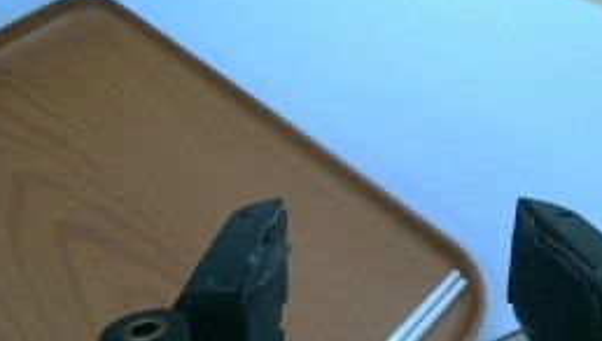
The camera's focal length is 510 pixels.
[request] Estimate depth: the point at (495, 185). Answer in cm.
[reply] 26.5 cm
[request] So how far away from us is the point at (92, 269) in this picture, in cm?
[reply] 26.5 cm
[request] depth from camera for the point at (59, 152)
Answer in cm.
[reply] 32.0 cm
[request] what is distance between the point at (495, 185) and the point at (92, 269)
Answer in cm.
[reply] 21.4 cm
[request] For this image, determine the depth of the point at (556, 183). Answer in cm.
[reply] 26.0 cm
